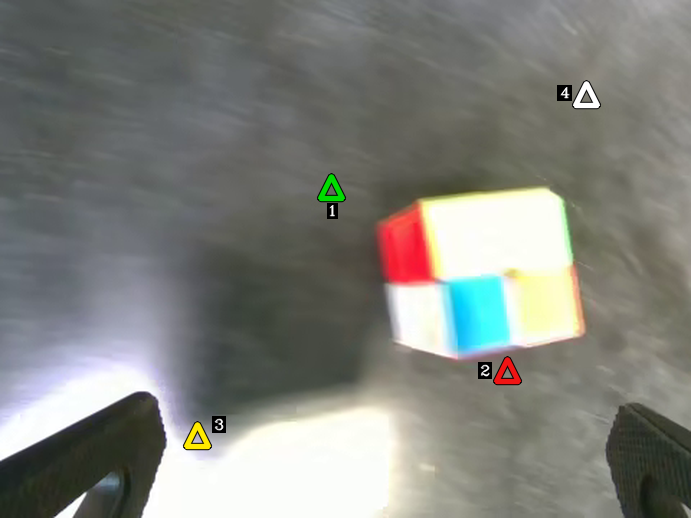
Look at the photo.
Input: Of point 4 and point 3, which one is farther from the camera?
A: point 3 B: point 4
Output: B
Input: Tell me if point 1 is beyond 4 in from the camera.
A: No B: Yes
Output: B
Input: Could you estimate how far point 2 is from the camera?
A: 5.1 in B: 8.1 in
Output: B
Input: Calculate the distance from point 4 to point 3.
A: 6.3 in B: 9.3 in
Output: B
